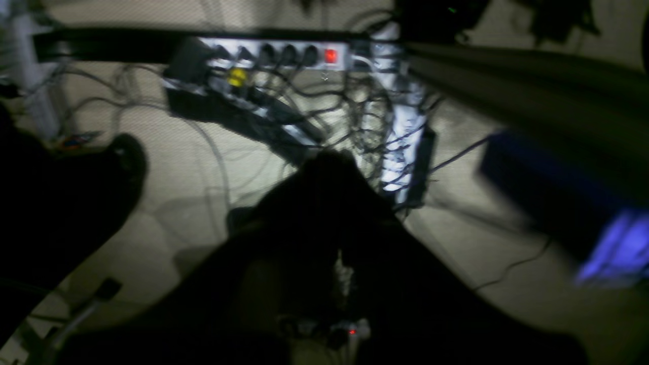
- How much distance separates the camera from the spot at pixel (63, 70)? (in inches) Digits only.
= 14.0
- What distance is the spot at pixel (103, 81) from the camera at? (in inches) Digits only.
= 14.2
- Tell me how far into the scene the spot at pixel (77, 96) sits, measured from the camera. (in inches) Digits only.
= 14.6
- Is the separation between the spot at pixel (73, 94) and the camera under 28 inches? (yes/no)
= yes
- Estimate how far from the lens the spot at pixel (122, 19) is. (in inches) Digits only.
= 12.9
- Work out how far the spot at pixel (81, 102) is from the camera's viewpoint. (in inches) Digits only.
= 14.7
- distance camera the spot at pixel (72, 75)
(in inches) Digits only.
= 14.1
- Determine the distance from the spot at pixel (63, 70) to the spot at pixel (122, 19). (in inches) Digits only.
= 4.5
